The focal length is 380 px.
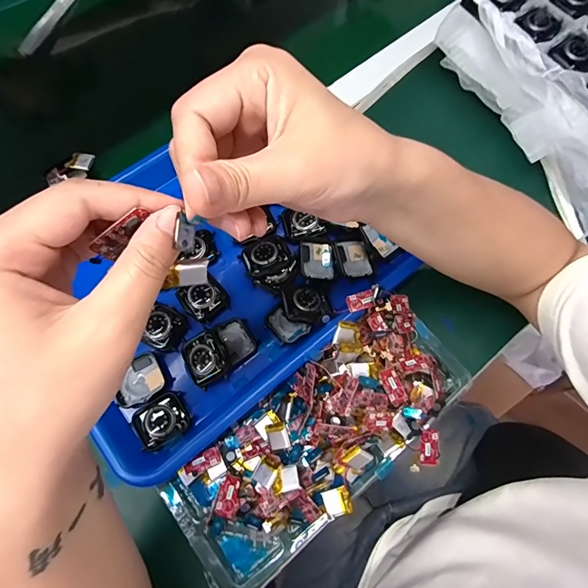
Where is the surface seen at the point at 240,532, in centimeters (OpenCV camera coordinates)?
(-4.3, 19.1, 30.7)

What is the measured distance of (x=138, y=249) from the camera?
14.2 centimetres

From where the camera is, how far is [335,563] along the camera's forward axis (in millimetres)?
435

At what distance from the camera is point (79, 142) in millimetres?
949

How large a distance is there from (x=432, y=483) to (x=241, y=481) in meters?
0.260

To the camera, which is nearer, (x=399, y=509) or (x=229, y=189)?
(x=229, y=189)

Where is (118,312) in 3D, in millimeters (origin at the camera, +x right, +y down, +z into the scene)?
(-61, 6, 133)

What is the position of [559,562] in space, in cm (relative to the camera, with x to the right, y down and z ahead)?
(14.7, 14.9, 21.3)

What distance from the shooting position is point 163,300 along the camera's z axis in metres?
0.340

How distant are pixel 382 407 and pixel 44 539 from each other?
0.232 metres

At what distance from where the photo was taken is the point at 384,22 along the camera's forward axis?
79.7 cm

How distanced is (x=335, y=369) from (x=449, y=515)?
5.91 inches

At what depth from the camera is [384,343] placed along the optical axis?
0.320 meters

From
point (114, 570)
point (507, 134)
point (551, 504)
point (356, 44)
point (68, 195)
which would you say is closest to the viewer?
point (68, 195)

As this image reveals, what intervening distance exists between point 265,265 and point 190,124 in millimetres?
199

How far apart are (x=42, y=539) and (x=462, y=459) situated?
42.6cm

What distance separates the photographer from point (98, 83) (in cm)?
91.1

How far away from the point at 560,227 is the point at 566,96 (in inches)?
6.49

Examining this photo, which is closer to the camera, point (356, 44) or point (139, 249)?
point (139, 249)

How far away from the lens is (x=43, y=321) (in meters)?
0.124

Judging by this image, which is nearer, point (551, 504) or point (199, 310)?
point (551, 504)

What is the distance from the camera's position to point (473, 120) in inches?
16.33

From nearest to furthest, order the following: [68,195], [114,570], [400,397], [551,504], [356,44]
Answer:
1. [68,195]
2. [114,570]
3. [551,504]
4. [400,397]
5. [356,44]
